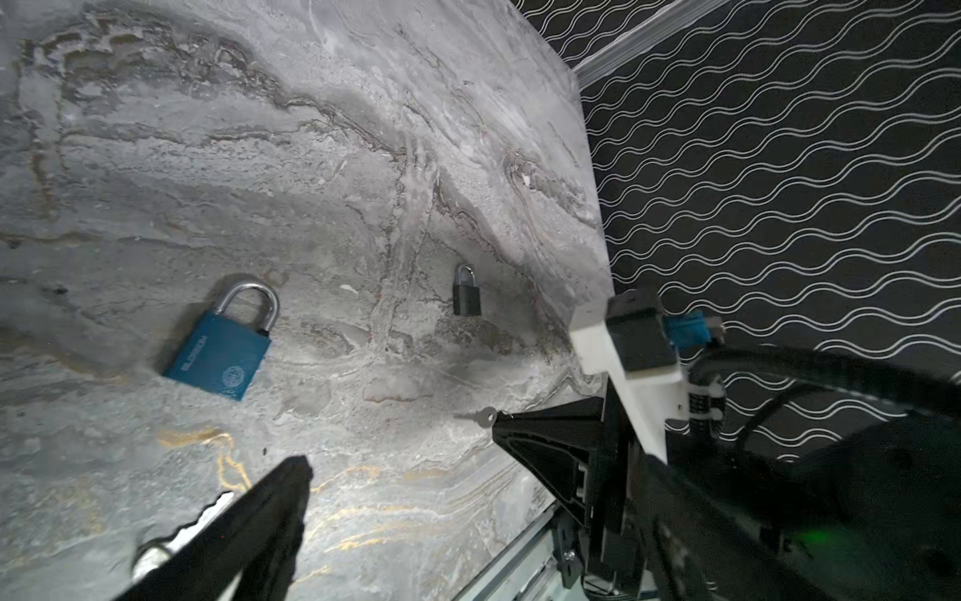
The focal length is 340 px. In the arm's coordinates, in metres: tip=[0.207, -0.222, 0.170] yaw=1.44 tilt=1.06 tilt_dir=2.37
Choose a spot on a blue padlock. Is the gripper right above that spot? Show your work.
Blue padlock: at (218, 359)
Going straight down, the gripper lands at: (265, 436)
Gap right in the image: about -0.034 m
Gap up in the image: about 0.039 m
Image right, in the arm's axes = (cos(yaw), sin(yaw)) = (cos(1.44), sin(1.44)) = (0.130, 0.991)
Image up, in the arm's axes = (-sin(yaw), cos(yaw)) = (-0.991, 0.130)
Move = gap right * image right + gap up * image up = -0.034 * (0.130, 0.991) + 0.039 * (-0.991, 0.130) = (-0.043, -0.029) m
New position = tip + move = (0.207, -0.222) + (-0.043, -0.029) = (0.164, -0.251) m
Distance to move = sqrt((-0.043)^2 + (-0.029)^2) = 0.052 m
Lined up (within 0.02 m)? 0.052 >= 0.02, so no
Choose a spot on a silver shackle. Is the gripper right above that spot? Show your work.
Silver shackle: at (248, 282)
Going straight down, the gripper lands at: (265, 436)
Gap right in the image: about -0.026 m
Gap up in the image: about 0.082 m
Image right, in the arm's axes = (cos(yaw), sin(yaw)) = (cos(1.44), sin(1.44)) = (0.130, 0.991)
Image up, in the arm's axes = (-sin(yaw), cos(yaw)) = (-0.991, 0.130)
Move = gap right * image right + gap up * image up = -0.026 * (0.130, 0.991) + 0.082 * (-0.991, 0.130) = (-0.085, -0.015) m
New position = tip + move = (0.207, -0.222) + (-0.085, -0.015) = (0.122, -0.237) m
Distance to move = sqrt((-0.085)^2 + (-0.015)^2) = 0.086 m
Lined up (within 0.02 m)? 0.086 >= 0.02, so no
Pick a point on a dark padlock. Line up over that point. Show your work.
Dark padlock: at (465, 293)
Going straight down, the gripper lands at: (265, 436)
Gap right in the image: about 0.159 m
Gap up in the image: about 0.115 m
Image right, in the arm's axes = (cos(yaw), sin(yaw)) = (cos(1.44), sin(1.44)) = (0.130, 0.991)
Image up, in the arm's axes = (-sin(yaw), cos(yaw)) = (-0.991, 0.130)
Move = gap right * image right + gap up * image up = 0.159 * (0.130, 0.991) + 0.115 * (-0.991, 0.130) = (-0.093, 0.173) m
New position = tip + move = (0.207, -0.222) + (-0.093, 0.173) = (0.114, -0.049) m
Distance to move = sqrt((-0.093)^2 + 0.173^2) = 0.196 m
Already lined up (within 0.02 m)? 0.196 >= 0.02, so no
